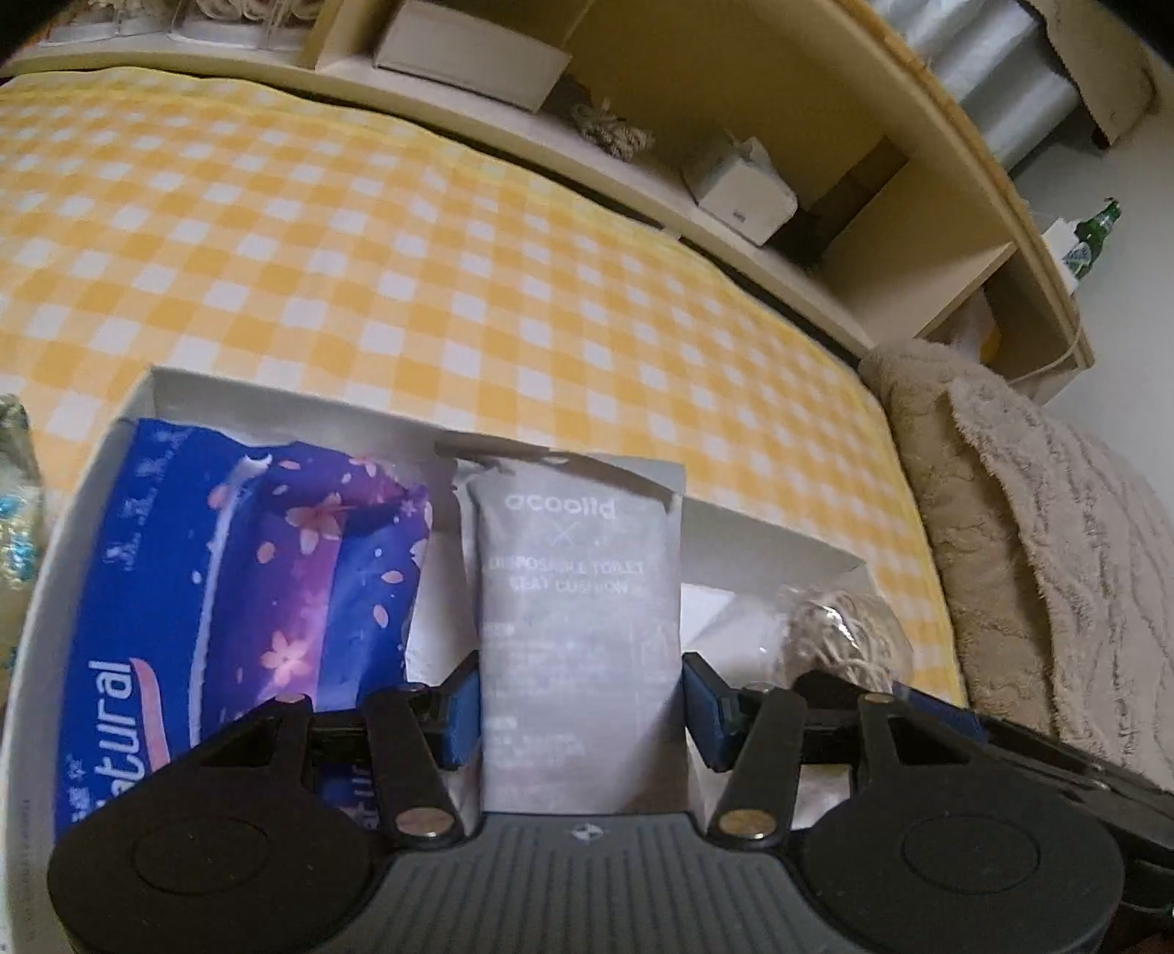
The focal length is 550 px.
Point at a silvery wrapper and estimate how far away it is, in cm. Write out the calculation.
Position in the image: (577, 544)
Edges: (481, 637), (678, 631)
Span in pixels = √((678 - 481)² + (637 - 631)²) = 197 px
True span ≈ 4.9 cm
Distance = focal length × true span / span in pixels = 550 × 4.9 / 197 = 13.7 cm
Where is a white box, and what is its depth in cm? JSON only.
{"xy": [507, 74], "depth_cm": 37.6}
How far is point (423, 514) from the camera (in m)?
0.16
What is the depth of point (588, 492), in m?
0.14
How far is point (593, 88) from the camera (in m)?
0.49
